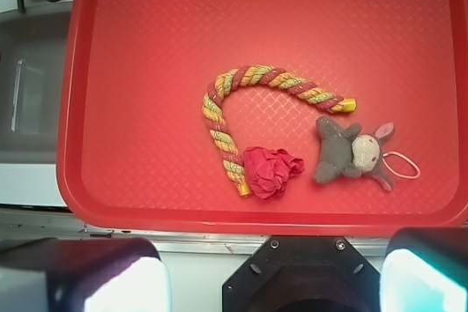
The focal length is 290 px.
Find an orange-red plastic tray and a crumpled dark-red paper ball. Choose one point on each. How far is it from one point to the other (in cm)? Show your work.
Orange-red plastic tray: at (174, 51), depth ~ 29.4 cm
Crumpled dark-red paper ball: at (271, 171), depth ~ 24.1 cm
Difference in the image plane ~ 15.3 cm
Depth difference = 29.4 - 24.1 = 5.3 cm
Straight-line distance = sqrt(difference in the image plane**2 + depth difference**2) = sqrt(15.3**2 + 5.3**2) = 16.2 cm
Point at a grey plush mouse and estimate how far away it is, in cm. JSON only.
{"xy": [350, 154], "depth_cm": 25.6}
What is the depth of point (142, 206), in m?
0.29
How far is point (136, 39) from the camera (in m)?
0.30
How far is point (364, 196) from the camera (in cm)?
28.1
